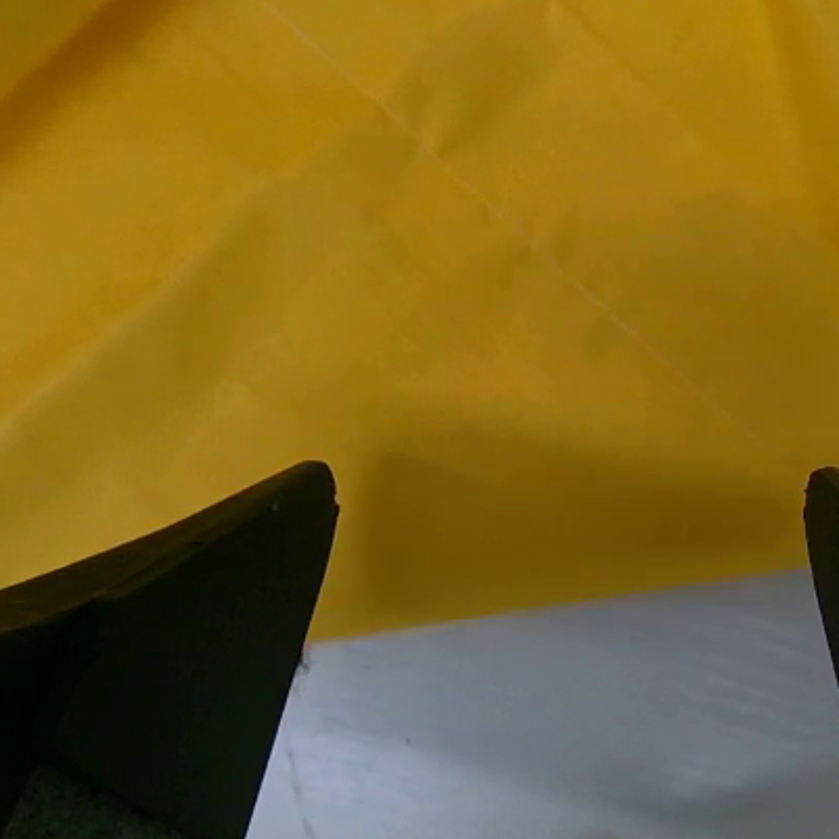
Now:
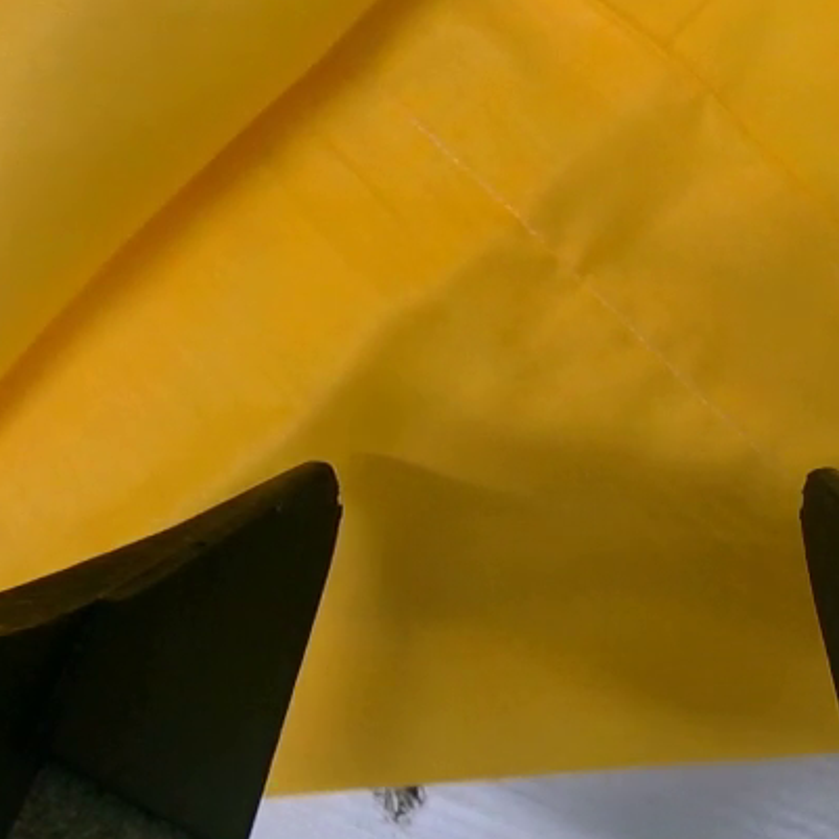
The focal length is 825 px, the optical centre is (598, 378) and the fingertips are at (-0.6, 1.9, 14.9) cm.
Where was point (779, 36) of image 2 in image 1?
out of view
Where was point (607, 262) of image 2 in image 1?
[466, 147]
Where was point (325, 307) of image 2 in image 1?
[195, 187]
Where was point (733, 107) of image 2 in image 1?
[575, 2]
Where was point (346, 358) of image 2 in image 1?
[218, 233]
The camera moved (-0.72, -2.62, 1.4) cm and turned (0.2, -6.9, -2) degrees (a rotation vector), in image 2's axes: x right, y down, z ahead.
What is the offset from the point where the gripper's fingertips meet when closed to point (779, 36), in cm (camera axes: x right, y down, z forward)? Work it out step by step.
Match in image 1: out of view, so can't triangulate
Estimated depth ≈ 15.6 cm
Right of the camera = (x - centre x) · depth / focal length = (779 - 598) · 15.6 / 825 = 3.4 cm
Down from the camera = (y - centre y) · depth / focal length = (36 - 378) · 15.6 / 825 = -6.5 cm
Offset = (right, down, depth) - fingertips = (3.4, -6.5, 15.6) - (-0.6, 1.9, 14.9) = (4.0, -8.4, 0.7) cm
Is that point where the fingertips would close? no
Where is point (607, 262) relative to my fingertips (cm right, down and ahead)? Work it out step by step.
Match in image 1: (466, 147)
Lens distortion: small
Corrected for the turn = (466, 147) rotated by (-0.2, 6.9, 2) degrees = (574, 150)
Disparity in y = 150 - 262 = -112 px
Pixels from centre = 150 - 378 = -228 px
Depth = (focal length · move down - pixels from centre · move ahead) / disparity = (825 · (-2.62) - (-228) · 1.4) / (-112) = (-2161.5 - (-319.2)) / (-112) = -1842.3 / (-112) = 16.4 cm
Right of the camera = (x - centre x) · depth / focal length = (607 - 598) · 16.4 / 825 = 0.2 cm
Down from the camera = (y - centre y) · depth / focal length = (262 - 378) · 16.4 / 825 = -2.3 cm
Offset = (right, down, depth) - fingertips = (0.2, -2.3, 16.4) - (-0.6, 1.9, 14.9) = (0.8, -4.2, 1.5) cm
Is that point where the fingertips would close? no
